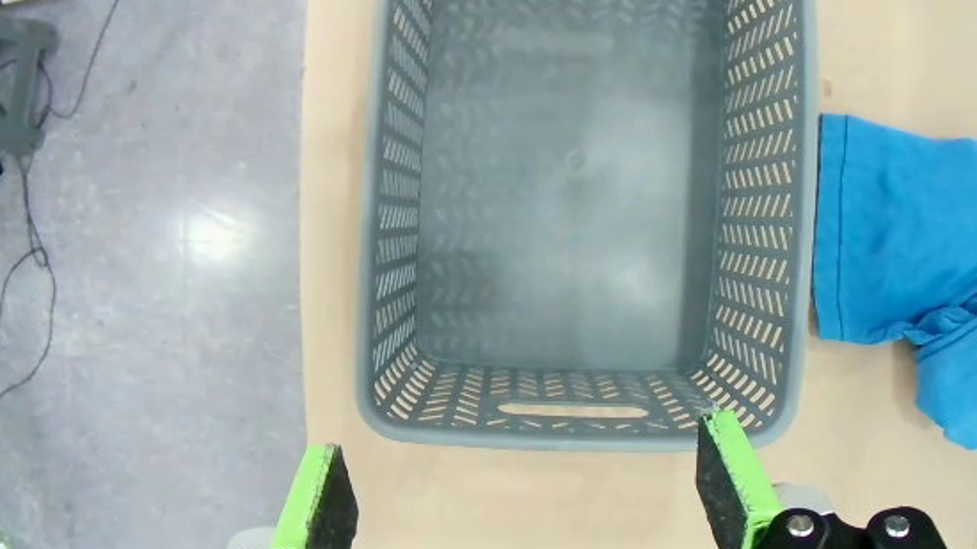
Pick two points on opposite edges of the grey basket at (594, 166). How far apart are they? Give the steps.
True size ≈ 21.9 cm
Edges: (370, 140), (814, 162)
Size in the image = √((814 - 370)² + (162 - 140)²) = 445 px
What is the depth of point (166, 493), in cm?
130.0
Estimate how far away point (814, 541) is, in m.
0.091
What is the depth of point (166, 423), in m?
1.291
